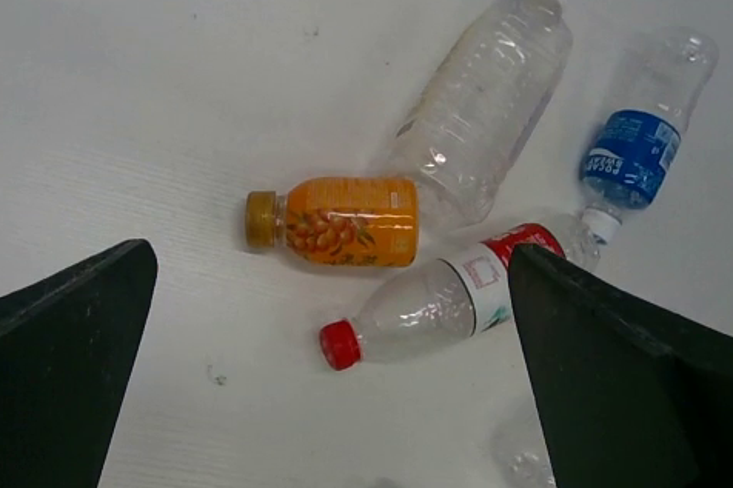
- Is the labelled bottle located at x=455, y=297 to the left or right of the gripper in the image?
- right
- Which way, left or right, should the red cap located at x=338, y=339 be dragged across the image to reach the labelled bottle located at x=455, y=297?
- right
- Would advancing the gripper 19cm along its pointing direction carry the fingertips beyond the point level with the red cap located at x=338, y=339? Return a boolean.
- true
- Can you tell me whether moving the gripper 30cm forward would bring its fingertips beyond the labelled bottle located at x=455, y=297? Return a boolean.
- true
